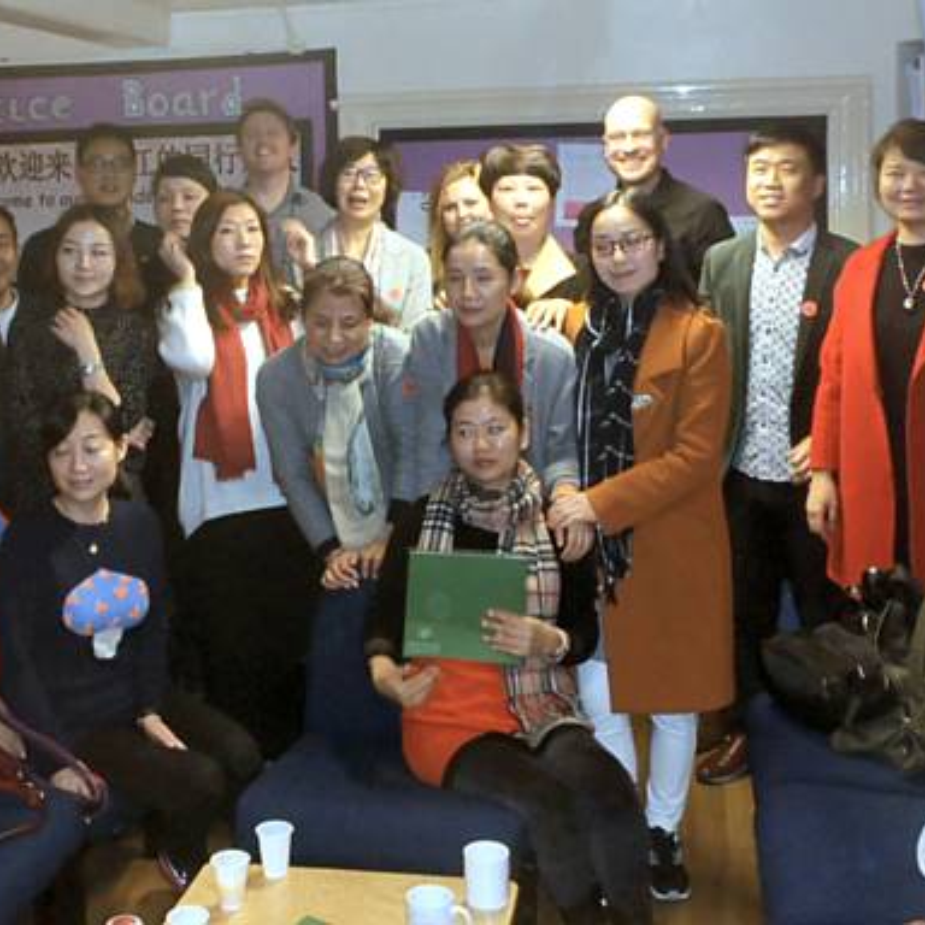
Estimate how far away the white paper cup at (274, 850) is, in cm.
265.0
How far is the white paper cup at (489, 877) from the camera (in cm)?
248.2
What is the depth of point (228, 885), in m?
2.547
